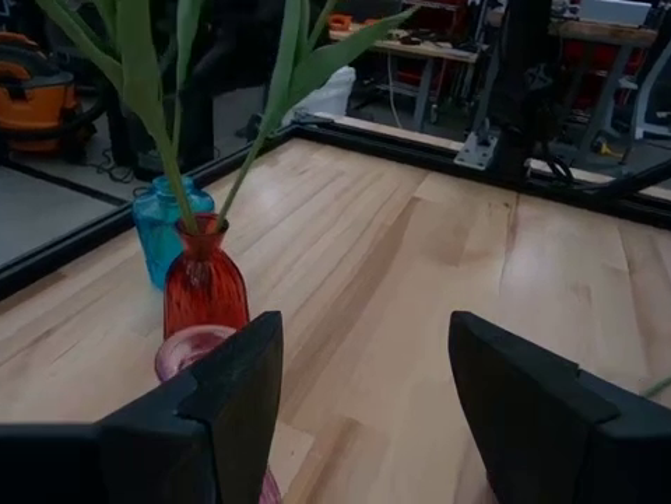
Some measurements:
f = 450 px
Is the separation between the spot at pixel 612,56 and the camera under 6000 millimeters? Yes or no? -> Yes
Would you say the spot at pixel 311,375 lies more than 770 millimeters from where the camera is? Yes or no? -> No
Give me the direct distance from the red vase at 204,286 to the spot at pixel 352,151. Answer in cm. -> Approximately 52.7 centimeters.
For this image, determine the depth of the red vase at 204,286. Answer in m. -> The camera is 0.319 meters from the red vase at 204,286.
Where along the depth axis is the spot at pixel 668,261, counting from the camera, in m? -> Roughly 0.571 meters from the viewpoint.
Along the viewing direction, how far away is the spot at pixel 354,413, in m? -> Depth: 0.324 meters.
